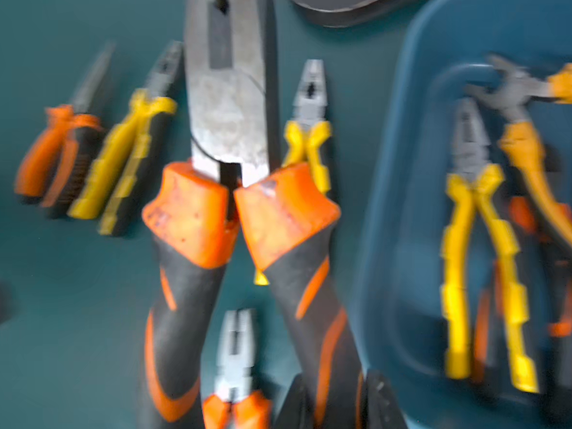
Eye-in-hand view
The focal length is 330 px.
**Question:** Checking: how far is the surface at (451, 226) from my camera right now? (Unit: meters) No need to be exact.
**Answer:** Around 0.21 m.

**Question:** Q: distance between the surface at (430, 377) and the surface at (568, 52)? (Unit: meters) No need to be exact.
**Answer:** Around 0.23 m.

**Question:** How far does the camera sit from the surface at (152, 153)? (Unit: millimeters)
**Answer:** Around 312 mm.

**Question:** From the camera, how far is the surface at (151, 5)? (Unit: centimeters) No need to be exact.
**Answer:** Around 37 cm.

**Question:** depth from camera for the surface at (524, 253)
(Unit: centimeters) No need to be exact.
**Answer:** Around 18 cm.

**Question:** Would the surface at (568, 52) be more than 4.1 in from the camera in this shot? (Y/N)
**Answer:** Y.

